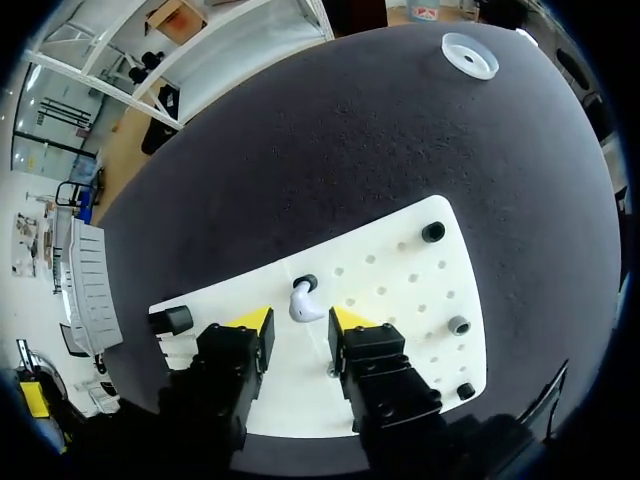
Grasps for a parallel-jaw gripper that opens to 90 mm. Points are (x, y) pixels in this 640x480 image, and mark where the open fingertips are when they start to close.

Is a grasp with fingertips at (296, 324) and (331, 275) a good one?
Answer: Yes

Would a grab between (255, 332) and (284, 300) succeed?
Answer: No

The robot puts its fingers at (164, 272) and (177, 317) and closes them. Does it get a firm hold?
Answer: No

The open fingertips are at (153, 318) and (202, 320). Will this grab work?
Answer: Yes

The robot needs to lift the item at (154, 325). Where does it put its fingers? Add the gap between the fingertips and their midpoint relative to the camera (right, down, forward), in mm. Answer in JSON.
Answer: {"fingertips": [[167, 297], [181, 341]], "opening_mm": 44, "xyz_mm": [-125, 81, 158]}

